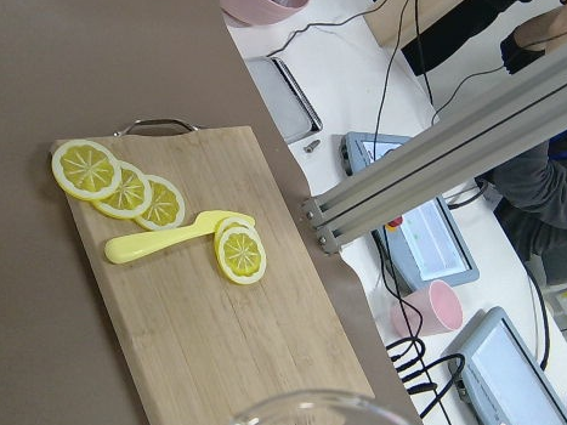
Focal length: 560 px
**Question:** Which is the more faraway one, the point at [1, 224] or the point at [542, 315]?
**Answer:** the point at [542, 315]

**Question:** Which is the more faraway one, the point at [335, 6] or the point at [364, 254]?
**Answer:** the point at [335, 6]

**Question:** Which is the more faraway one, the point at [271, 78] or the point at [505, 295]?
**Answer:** the point at [505, 295]

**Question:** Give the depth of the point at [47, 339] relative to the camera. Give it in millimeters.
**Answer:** 419 mm

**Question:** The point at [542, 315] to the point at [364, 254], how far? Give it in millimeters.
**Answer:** 530 mm

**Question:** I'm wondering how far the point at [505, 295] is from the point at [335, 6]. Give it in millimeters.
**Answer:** 691 mm

